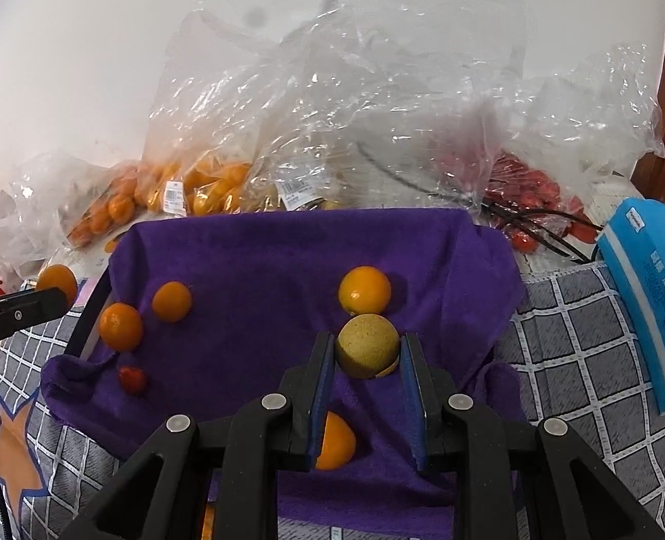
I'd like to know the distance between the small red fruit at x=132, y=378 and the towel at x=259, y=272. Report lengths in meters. 0.135
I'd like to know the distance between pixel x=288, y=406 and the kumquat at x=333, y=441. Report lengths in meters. 0.082
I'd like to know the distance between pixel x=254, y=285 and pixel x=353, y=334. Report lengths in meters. 0.152
